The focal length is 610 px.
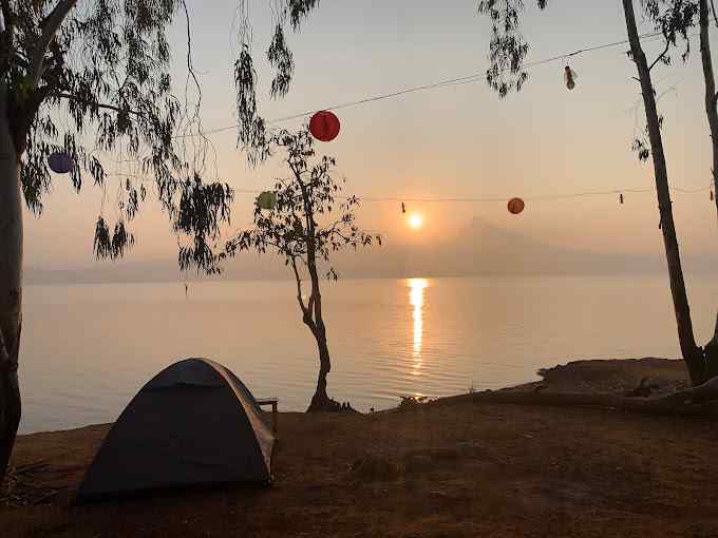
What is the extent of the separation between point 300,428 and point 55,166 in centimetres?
652

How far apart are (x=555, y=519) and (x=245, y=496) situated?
3705 mm

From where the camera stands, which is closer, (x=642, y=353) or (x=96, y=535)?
(x=96, y=535)

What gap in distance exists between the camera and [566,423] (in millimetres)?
11453

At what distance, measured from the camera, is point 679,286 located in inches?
508

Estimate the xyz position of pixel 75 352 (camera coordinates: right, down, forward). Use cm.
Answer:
(-2385, 706, 5166)

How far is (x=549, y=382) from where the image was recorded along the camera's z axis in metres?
24.0

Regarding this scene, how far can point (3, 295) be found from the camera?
802 centimetres

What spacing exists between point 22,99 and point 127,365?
3817cm

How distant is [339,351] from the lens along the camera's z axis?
157ft

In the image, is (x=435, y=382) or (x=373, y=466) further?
(x=435, y=382)

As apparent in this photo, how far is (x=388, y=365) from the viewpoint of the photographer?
3891 cm

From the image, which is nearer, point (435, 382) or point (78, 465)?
point (78, 465)

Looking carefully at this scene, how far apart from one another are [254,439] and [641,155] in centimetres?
1219

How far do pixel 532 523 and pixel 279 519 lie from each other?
9.04 ft

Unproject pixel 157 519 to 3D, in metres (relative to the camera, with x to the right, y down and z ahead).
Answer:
(-2.31, 2.88, 7.04)

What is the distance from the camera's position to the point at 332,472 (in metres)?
8.79

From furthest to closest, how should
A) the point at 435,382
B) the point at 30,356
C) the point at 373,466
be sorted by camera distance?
1. the point at 30,356
2. the point at 435,382
3. the point at 373,466

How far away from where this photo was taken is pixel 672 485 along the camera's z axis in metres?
7.79

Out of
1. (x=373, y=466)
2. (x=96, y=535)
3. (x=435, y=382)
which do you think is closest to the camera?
(x=96, y=535)

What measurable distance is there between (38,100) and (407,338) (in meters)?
51.0

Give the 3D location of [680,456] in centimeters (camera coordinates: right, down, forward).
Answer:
(482, 281, 920)

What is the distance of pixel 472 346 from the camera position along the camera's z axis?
49.5m
